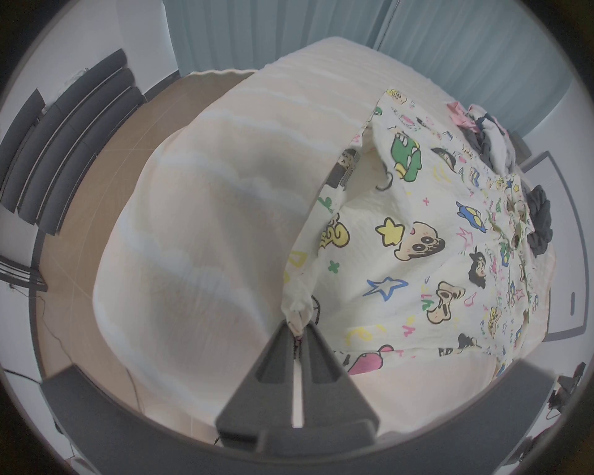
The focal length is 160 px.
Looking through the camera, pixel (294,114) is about 0.161 meters away.
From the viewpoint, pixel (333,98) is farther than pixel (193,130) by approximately 0.058 meters.
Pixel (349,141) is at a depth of 0.157 meters.
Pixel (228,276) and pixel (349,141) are 0.178 meters apart.
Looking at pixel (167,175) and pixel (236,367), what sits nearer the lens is pixel (236,367).
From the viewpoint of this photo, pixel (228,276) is 0.093 meters away.
